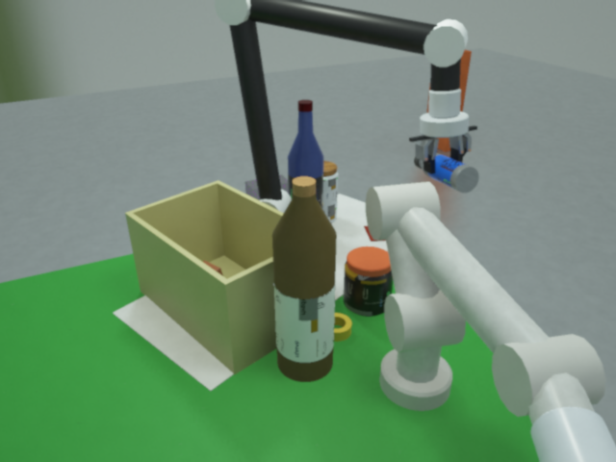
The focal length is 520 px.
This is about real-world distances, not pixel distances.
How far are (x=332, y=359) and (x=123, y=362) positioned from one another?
1.091 ft

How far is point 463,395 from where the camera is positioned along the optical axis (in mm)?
762

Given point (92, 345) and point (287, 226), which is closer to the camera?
point (287, 226)

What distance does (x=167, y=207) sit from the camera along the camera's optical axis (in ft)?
3.105

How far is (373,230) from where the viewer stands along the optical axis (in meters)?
0.754

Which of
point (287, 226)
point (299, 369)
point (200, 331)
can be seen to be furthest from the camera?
point (200, 331)

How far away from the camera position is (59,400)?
2.446 ft

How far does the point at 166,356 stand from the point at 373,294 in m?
0.360

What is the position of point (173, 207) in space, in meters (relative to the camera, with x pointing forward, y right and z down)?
(0.955, -0.250, -0.044)

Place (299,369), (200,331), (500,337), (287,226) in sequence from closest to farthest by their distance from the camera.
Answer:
(500,337)
(287,226)
(299,369)
(200,331)

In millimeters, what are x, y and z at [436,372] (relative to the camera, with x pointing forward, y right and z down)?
(741, 182, 200)

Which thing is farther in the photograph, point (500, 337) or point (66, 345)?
point (66, 345)

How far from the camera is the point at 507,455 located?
674 mm

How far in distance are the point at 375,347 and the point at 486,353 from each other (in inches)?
6.88

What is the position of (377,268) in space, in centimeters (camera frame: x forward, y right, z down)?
(87.3, 11.7, 6.2)

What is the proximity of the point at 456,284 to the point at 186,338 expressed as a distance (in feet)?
1.509

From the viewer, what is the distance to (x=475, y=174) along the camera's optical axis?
84.1 cm

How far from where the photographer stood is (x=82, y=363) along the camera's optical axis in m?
0.813

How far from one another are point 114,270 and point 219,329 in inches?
15.07

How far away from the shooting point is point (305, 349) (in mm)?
750

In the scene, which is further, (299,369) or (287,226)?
(299,369)

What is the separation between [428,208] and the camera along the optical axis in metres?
0.721

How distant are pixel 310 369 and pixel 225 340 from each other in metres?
0.134
